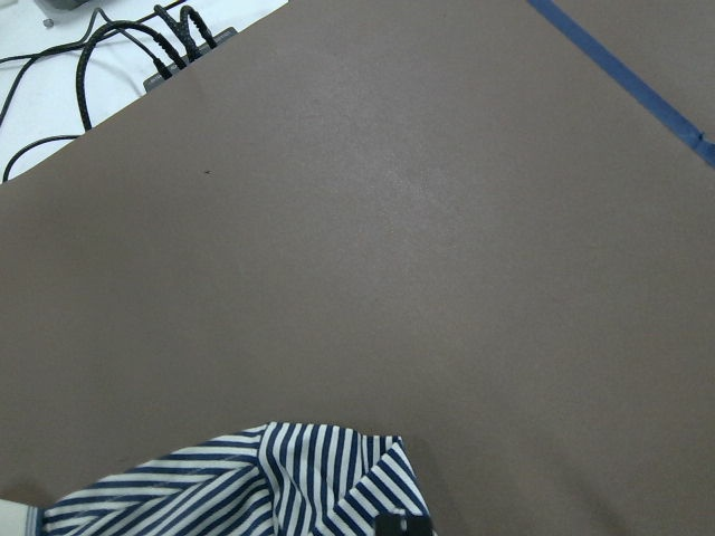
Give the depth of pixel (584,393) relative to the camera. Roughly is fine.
Depth: 23 cm.
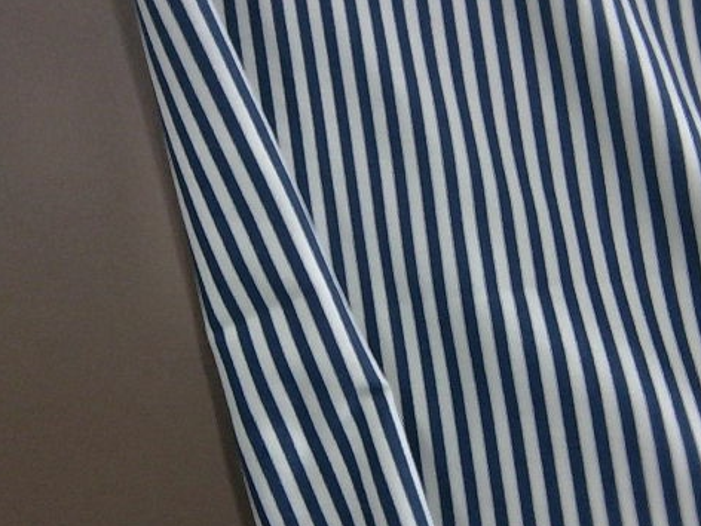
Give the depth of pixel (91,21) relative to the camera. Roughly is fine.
Depth: 18 cm.
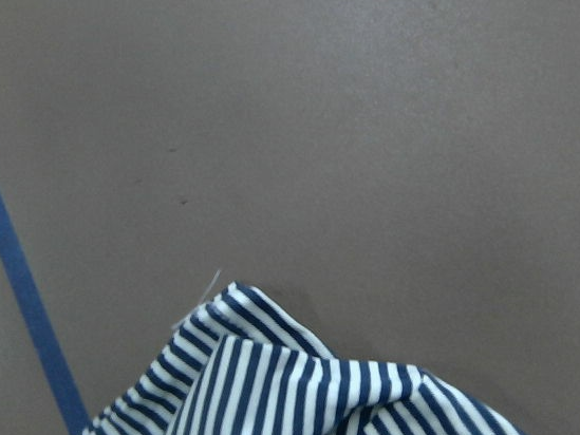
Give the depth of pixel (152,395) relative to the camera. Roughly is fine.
Depth: 18 cm.
